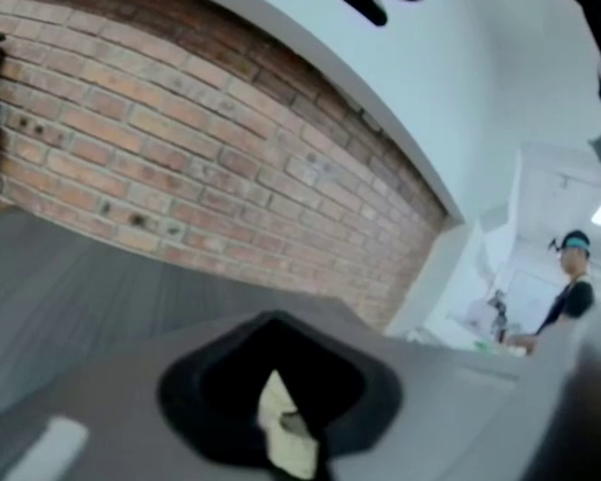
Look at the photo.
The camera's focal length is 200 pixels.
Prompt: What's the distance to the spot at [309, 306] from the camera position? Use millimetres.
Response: 673mm

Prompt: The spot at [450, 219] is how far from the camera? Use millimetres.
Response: 1169mm

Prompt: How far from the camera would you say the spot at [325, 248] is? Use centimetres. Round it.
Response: 73cm

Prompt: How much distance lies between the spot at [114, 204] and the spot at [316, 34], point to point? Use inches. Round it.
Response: 24in

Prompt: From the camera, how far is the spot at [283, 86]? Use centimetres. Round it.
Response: 44cm

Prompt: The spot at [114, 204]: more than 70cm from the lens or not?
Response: nope

